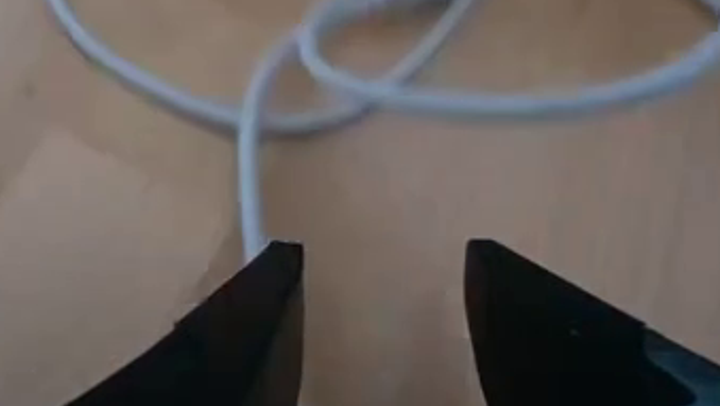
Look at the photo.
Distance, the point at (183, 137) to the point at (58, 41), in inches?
around 1.5 in
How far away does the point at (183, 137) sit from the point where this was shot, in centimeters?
around 13.9 cm
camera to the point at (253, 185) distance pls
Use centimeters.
around 13.5 cm
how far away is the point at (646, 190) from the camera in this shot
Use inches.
around 5.7 in
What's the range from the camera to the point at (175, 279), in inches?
around 5.1 in
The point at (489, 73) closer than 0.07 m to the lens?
no
